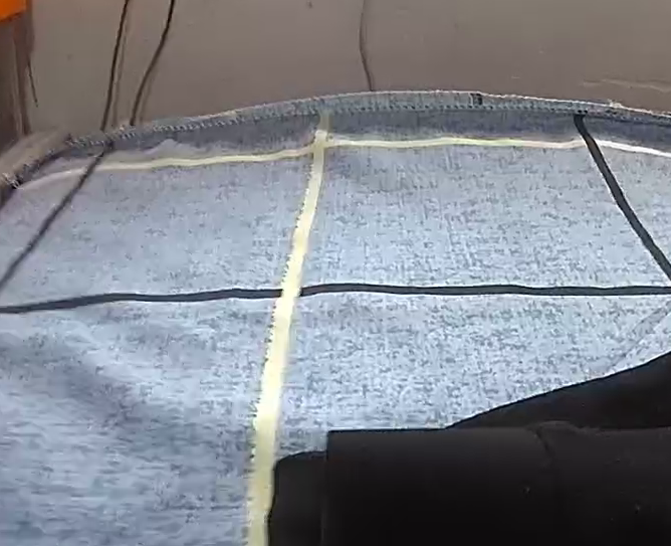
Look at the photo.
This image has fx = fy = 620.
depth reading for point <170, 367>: 21.9 cm
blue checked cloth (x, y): <70, 427>
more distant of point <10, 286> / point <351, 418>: point <10, 286>
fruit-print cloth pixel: not found
